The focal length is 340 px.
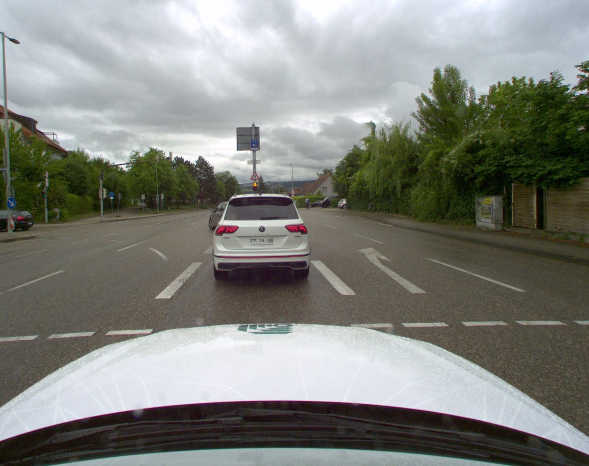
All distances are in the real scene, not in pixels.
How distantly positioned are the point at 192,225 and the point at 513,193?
1663 centimetres

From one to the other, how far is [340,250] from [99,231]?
15900 mm

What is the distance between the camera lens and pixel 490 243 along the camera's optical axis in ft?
39.2

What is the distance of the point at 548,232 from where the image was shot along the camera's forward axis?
12.4 metres

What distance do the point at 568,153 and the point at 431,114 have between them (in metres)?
6.14

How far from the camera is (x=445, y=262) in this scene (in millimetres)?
8284

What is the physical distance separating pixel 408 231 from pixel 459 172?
3.63m

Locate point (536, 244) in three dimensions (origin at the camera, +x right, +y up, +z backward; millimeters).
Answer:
(7057, -277, -10816)

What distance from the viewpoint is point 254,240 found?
561 cm

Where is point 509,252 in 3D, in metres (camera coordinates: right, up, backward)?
(5.88, -0.48, -10.11)

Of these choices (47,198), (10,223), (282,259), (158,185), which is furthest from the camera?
(158,185)

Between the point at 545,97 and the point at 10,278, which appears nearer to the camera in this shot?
the point at 10,278

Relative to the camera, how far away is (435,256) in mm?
9185

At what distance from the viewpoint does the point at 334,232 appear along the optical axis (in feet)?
50.9

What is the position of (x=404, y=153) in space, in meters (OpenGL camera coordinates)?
(7.99, 5.91, -25.29)

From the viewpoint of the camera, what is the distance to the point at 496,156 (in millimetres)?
13544

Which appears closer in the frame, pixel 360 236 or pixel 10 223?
pixel 360 236

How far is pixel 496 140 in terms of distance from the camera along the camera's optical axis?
13.4m

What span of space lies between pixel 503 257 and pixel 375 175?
723 inches

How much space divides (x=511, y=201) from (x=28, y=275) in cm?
1676

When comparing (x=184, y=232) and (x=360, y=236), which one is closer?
(x=360, y=236)

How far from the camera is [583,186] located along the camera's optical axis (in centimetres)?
1124

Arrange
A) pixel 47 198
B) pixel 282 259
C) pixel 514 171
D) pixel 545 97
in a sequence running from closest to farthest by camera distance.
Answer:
pixel 282 259 < pixel 545 97 < pixel 514 171 < pixel 47 198
